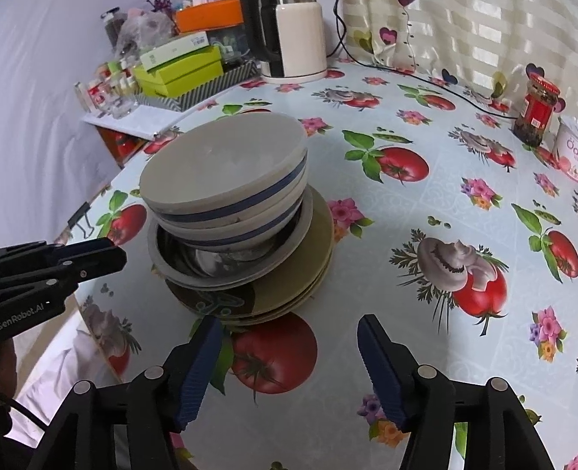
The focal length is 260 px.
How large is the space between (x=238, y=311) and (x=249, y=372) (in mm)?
50

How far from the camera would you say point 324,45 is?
44.6cm

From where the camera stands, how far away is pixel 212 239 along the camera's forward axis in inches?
5.46

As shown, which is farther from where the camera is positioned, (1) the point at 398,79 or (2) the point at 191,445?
(1) the point at 398,79

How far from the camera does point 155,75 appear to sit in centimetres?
44.1

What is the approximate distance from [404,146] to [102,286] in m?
0.40

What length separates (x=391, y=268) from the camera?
209mm

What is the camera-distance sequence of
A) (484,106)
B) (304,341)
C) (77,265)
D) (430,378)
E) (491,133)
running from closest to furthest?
(430,378) → (77,265) → (304,341) → (491,133) → (484,106)

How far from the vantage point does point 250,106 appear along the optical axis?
16.85 inches

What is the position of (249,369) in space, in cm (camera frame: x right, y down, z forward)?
(-2.9, 9.8, 17.5)

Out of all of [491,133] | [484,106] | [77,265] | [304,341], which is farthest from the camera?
[484,106]

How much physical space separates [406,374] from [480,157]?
356mm

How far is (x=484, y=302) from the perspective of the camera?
17.6cm

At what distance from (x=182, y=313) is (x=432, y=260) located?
22.4 centimetres

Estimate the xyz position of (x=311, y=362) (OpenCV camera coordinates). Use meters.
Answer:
(0.016, 0.091, 0.173)

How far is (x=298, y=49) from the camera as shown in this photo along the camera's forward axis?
420 millimetres

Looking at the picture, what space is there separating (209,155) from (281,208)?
0.250 ft

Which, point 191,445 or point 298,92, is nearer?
point 191,445

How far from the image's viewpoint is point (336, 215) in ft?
0.82

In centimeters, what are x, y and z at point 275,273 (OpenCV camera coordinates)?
(-0.9, 2.7, 18.3)

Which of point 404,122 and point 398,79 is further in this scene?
point 398,79

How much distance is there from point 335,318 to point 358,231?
0.282 feet

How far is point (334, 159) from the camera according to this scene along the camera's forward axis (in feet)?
0.99
